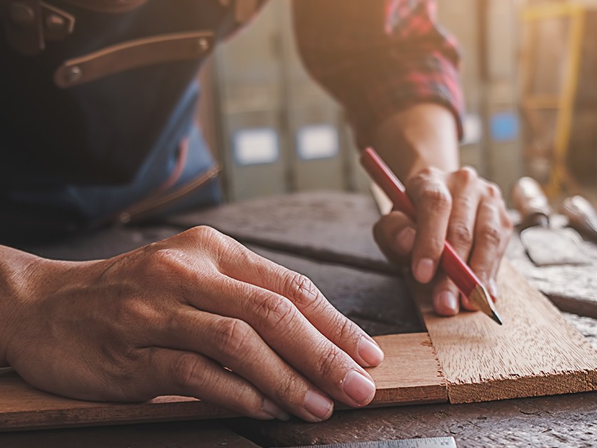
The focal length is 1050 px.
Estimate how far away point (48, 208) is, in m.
0.768
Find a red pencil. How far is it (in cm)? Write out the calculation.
Pixel: (447, 251)
Endpoints: (363, 151), (501, 324)
Apparent size = sqrt((501 - 363)**2 + (324 - 151)**2) = 221 px
Actual size ~ 12.0 cm
Depth = focal length * actual size / apparent size = 1050 * 12.0 / 221 = 57.0 cm
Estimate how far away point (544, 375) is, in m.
0.466
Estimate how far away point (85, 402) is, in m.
0.462
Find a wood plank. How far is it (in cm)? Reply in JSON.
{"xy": [514, 348], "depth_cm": 49.9}
